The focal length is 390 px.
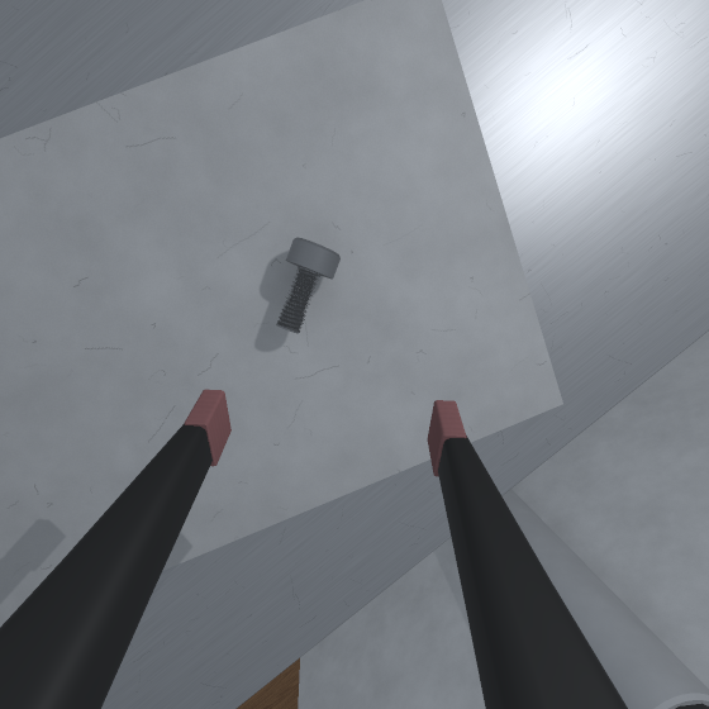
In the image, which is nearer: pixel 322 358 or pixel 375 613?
pixel 322 358

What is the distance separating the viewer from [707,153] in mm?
266

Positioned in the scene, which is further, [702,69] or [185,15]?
[702,69]

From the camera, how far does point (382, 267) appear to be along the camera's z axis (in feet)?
0.841

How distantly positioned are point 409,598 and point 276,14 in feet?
2.563

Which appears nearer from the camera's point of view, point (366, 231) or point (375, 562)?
point (366, 231)

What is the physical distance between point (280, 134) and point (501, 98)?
0.465 feet

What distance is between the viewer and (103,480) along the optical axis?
26.1cm

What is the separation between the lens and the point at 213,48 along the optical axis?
0.229m

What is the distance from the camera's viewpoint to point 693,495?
0.504 meters

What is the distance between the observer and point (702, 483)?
1.671ft

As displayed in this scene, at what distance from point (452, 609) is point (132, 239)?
65.7cm

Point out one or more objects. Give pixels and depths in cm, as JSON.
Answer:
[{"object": "bolt", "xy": [310, 267], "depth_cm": 22.3}]

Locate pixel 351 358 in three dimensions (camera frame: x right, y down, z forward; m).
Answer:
(-0.002, 0.003, 0.264)

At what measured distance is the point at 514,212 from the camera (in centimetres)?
26.0

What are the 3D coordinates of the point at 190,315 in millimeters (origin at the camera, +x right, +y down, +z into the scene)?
(-105, -25, 250)

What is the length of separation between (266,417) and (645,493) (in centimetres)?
56.8

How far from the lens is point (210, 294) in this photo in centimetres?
24.9
